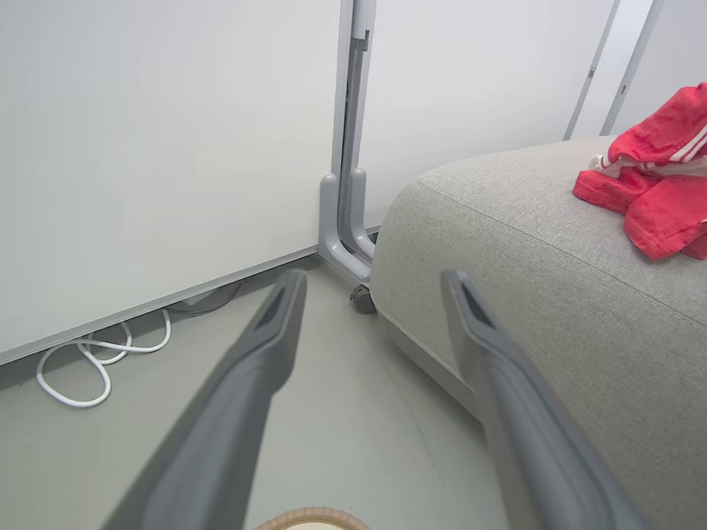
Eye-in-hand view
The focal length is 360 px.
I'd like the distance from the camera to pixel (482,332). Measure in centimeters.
Around 7.2 centimeters.
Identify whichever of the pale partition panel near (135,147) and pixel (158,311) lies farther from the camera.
Pixel (158,311).
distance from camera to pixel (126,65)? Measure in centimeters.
Around 44.8 centimeters.
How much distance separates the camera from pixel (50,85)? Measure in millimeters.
Around 414 millimeters.
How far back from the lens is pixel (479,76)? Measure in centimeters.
Around 87.3 centimeters.
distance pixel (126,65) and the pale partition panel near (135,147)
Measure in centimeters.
Around 10.2 centimeters.
